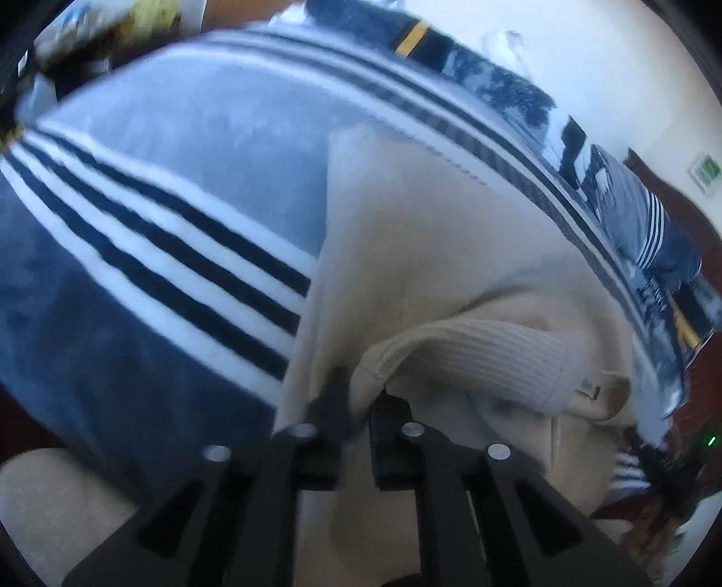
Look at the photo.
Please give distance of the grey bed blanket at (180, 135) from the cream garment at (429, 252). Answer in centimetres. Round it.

25 cm

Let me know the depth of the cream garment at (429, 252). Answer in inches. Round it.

7 in

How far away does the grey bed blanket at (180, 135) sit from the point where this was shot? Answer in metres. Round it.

0.19 m

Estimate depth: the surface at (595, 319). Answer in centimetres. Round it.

24 cm

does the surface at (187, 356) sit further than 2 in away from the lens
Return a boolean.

true

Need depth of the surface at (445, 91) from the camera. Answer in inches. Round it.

21 in

